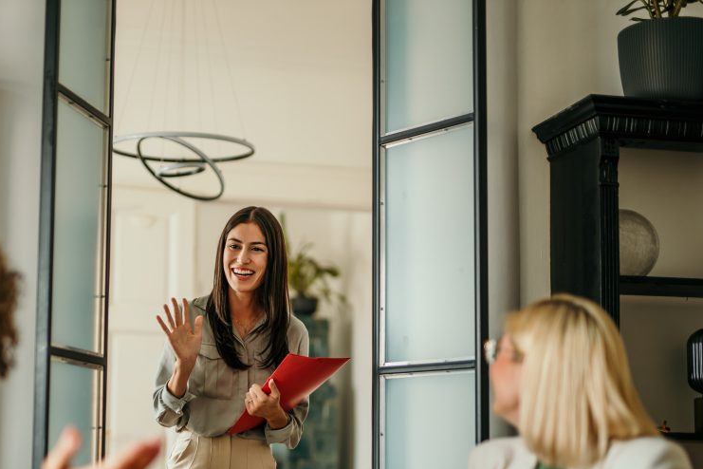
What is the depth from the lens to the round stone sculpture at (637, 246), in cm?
314.8
